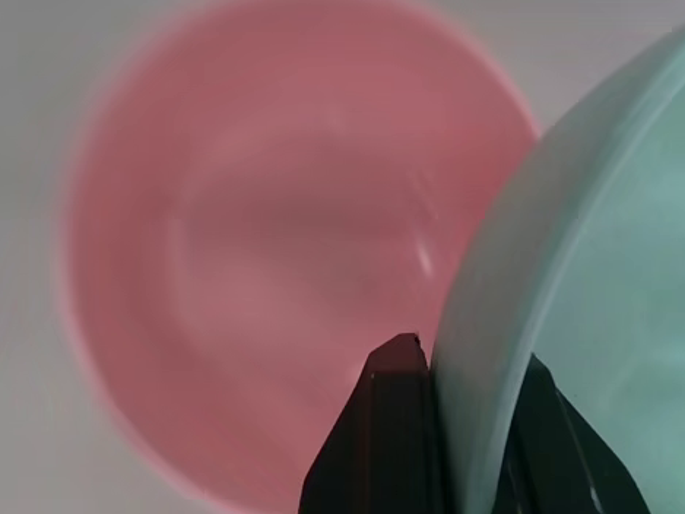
Input: Estimate depth: point (360,270). Report lengths in inches.
Output: approx. 7.8in
Input: Estimate depth: point (484,444). Report lengths in inches.
Output: approx. 2.3in
Input: Estimate depth: point (352,203). Report lengths in inches.
Output: approx. 7.7in
Input: Estimate depth: point (257,199). Report lengths in inches.
Output: approx. 7.5in
Input: Estimate depth: point (361,222). Report lengths in inches.
Output: approx. 7.8in
Input: Estimate depth: point (152,234). Report lengths in inches.
Output: approx. 6.7in
Input: How far is point (484,444) away from point (257,199)? Report lengths in inches.
Output: approx. 5.6in
Input: Could you estimate how far point (469,472) is from the camera? Report lengths in inches.
Output: approx. 2.3in
